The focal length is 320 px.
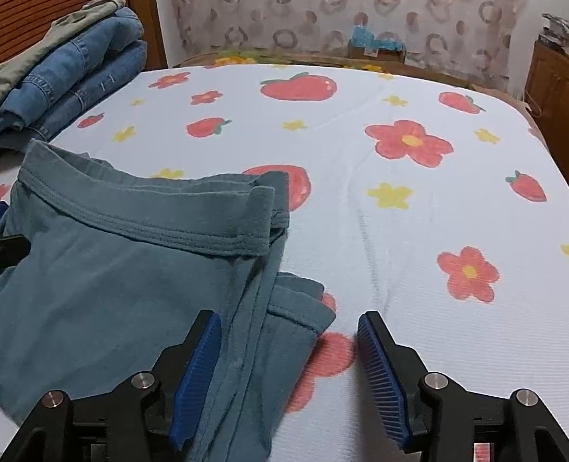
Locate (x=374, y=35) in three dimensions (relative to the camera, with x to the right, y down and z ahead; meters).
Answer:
(0.490, -1.097, 1.598)

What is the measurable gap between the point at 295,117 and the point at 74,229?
0.570 feet

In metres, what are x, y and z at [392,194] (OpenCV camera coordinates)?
(0.059, -0.020, 0.179)

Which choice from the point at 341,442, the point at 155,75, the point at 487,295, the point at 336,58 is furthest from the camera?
the point at 336,58

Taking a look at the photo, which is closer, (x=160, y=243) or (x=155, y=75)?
(x=160, y=243)

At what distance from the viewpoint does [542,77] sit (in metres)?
1.315

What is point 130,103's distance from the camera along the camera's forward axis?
0.307 meters

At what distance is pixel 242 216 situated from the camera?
5.59 inches

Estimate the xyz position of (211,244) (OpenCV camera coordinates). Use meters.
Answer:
(-0.031, 0.006, 0.142)

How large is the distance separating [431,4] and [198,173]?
1872mm

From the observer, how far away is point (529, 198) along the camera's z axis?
17.5 cm

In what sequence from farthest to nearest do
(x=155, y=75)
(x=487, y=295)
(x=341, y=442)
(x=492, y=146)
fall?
(x=155, y=75)
(x=492, y=146)
(x=487, y=295)
(x=341, y=442)

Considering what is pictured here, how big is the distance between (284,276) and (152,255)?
6.1 cm

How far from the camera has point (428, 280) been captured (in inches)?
5.44

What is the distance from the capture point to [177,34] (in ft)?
5.983

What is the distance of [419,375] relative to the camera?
7.5 cm

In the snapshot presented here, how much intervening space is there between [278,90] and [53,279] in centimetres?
24.0

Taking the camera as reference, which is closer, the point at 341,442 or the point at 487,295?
the point at 341,442

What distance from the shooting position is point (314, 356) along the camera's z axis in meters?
0.119

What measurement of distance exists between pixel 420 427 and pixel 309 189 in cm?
14.2

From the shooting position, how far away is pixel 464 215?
0.165 m

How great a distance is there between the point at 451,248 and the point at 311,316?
83 mm

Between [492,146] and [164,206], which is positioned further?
[492,146]
